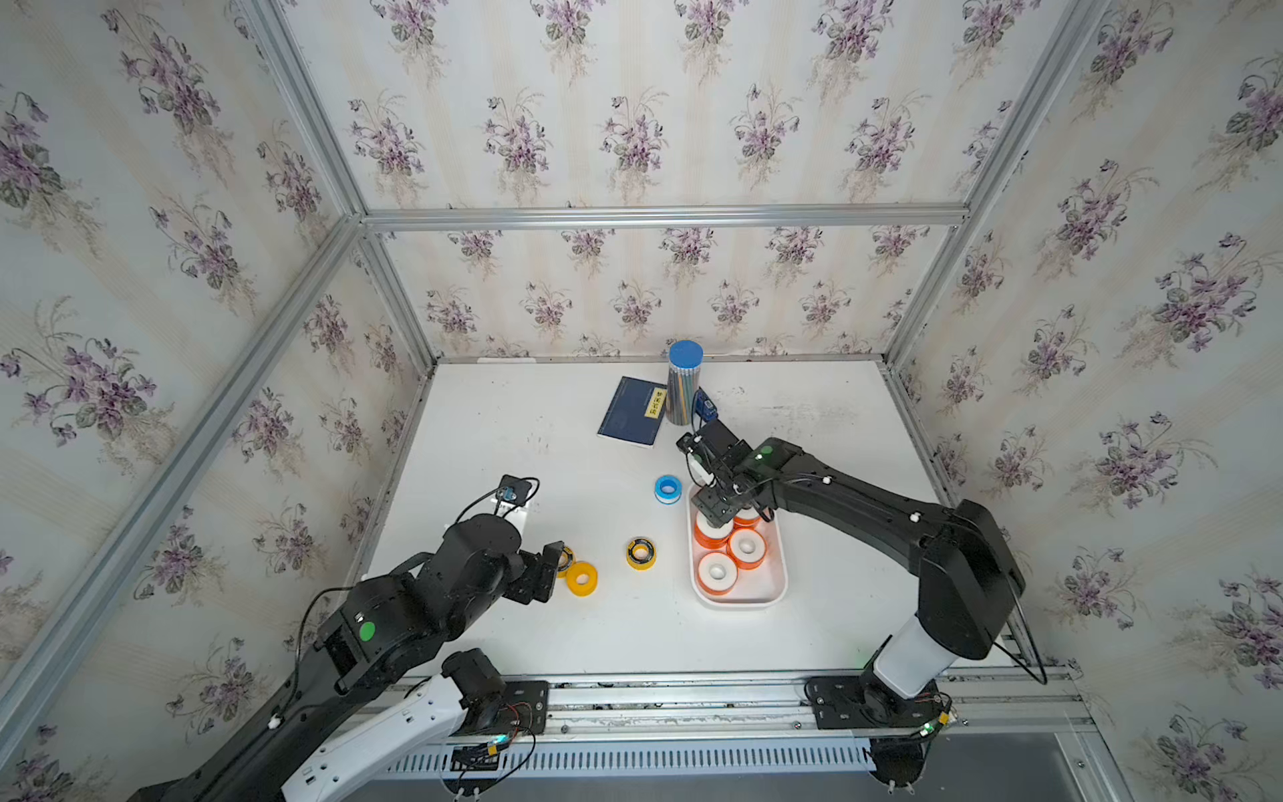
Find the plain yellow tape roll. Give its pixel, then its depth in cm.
(581, 578), 88.3 cm
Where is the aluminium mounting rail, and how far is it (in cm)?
(985, 705), 78.4 cm
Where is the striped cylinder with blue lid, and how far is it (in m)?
(685, 356), 0.973 m
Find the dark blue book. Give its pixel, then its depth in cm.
(634, 416), 110.7 cm
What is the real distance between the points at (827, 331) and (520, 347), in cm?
78.2
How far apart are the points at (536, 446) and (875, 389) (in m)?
0.819
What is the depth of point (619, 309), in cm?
117.4
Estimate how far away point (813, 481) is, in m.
0.564
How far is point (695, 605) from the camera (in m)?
0.852
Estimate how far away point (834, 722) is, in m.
0.734
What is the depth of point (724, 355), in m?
1.277
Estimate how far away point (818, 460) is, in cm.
59.5
